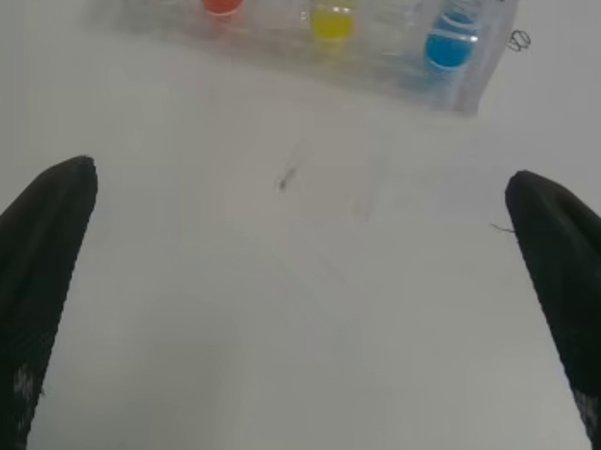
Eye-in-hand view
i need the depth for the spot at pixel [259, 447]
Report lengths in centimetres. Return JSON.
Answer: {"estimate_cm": 29.4}
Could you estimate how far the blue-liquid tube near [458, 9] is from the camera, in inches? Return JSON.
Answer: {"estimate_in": 12.3}
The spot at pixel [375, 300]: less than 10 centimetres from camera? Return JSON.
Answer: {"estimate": false}
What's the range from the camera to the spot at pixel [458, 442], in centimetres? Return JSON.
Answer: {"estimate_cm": 29.6}
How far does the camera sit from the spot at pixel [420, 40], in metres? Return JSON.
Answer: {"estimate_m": 0.353}
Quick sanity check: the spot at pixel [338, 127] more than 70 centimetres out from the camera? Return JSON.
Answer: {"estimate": false}
